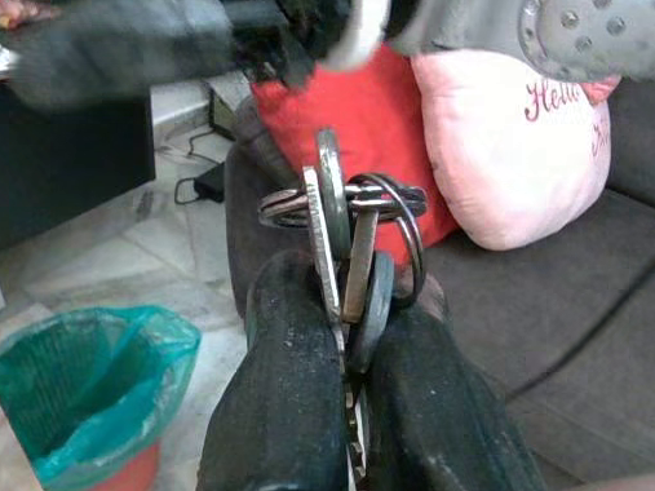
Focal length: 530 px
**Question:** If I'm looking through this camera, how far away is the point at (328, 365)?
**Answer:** 6.6 centimeters

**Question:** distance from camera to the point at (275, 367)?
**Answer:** 6.5 centimeters

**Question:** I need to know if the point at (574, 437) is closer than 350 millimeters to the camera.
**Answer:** nope

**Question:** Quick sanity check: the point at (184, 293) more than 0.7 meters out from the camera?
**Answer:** yep

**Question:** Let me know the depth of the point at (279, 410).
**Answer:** 5.9 centimeters

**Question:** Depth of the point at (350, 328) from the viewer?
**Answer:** 7.6 centimeters

